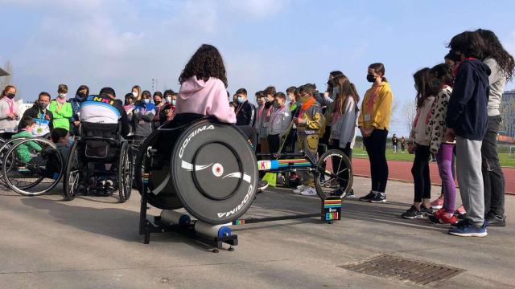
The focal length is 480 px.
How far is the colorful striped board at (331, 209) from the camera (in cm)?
540.6
